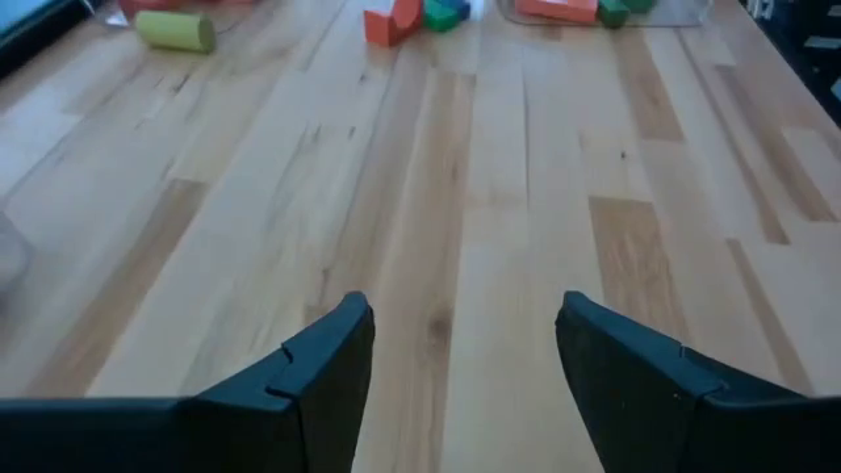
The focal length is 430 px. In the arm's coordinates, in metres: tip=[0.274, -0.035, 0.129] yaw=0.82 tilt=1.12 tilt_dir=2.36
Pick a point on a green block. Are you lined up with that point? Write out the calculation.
Green block: at (442, 19)
Where the gripper would land if it went straight down: (431, 460)
Error right in the image ≈ 0.013 m
Error up in the image ≈ 0.403 m
Image right, in the arm's axes = (cos(yaw), sin(yaw)) = (cos(0.82), sin(0.82)) = (0.682, 0.731)
Image up, in the arm's axes = (-sin(yaw), cos(yaw)) = (-0.731, 0.682)
Move = error right × image right + error up × image up = 0.013 × (0.682, 0.731) + 0.403 × (-0.731, 0.682) = (-0.286, 0.284) m
Target = tip + move = (0.274, -0.035) + (-0.286, 0.284) = (-0.012, 0.249) m
Length of the move = √((-0.286)² + 0.284²) = 0.403 m
Lined up (within 0.02 m)? 0.403 ≥ 0.02, so no
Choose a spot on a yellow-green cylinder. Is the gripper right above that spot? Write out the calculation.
Yellow-green cylinder: at (167, 30)
Where the gripper would land if it went straight down: (431, 460)
Error right in the image ≈ -0.241 m
Error up in the image ≈ 0.345 m
Image right, in the arm's axes = (cos(yaw), sin(yaw)) = (cos(0.82), sin(0.82)) = (0.682, 0.731)
Image up, in the arm's axes = (-sin(yaw), cos(yaw)) = (-0.731, 0.682)
Move = error right × image right + error up × image up = -0.241 × (0.682, 0.731) + 0.345 × (-0.731, 0.682) = (-0.417, 0.059) m
Target = tip + move = (0.274, -0.035) + (-0.417, 0.059) = (-0.143, 0.024) m
Length of the move = √((-0.417)² + 0.059²) = 0.421 m
Lined up (within 0.02 m)? 0.421 ≥ 0.02, so no
